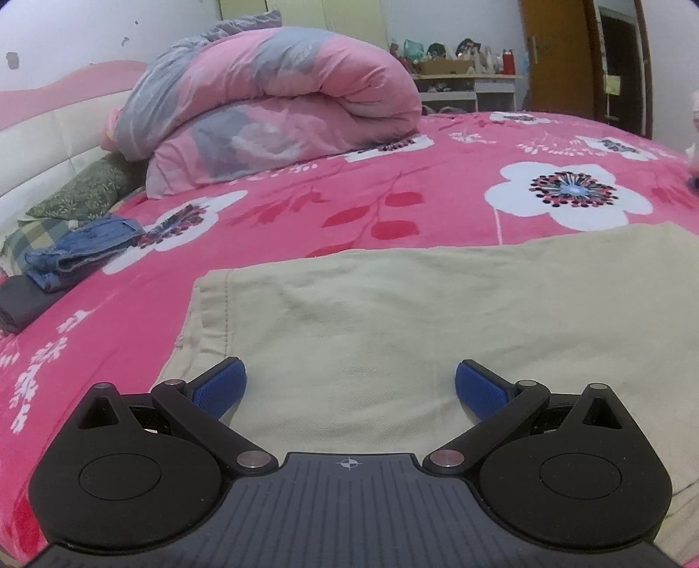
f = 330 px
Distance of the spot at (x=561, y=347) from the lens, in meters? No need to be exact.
0.14 m
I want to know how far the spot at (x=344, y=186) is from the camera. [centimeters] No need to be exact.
45 cm
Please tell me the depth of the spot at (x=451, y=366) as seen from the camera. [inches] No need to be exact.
5 in
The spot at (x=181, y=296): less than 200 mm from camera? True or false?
False
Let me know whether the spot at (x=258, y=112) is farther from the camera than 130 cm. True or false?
False
